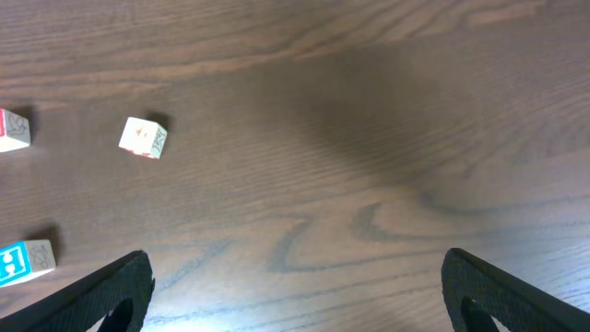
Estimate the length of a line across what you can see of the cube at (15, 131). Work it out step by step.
Actual span: about 3.4 cm
Edges: (15, 114), (15, 148)
Apparent span = 148 - 114 = 34 px
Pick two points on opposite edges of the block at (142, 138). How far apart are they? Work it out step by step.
Actual span: about 3.3 cm
Edges: (138, 154), (148, 121)
Apparent span = sqrt((148 - 138)^2 + (154 - 121)^2) = 34 px
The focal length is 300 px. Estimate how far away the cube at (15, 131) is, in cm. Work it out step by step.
Distance from the camera = focal length * actual span / apparent span = 300 * 3.4 / 34 = 30.0 cm
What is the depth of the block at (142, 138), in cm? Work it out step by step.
Distance from the camera = focal length * actual span / apparent span = 300 * 3.3 / 34 = 29.1 cm
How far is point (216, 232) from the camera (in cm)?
30.0
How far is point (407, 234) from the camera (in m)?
0.314
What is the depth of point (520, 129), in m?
0.347
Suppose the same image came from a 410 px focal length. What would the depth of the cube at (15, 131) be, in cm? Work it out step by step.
Distance from the camera = focal length * actual span / apparent span = 410 * 3.4 / 34 = 41.0 cm
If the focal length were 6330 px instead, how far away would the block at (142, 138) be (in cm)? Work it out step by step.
Distance from the camera = focal length * actual span / apparent span = 6330 * 3.3 / 34 = 614.4 cm
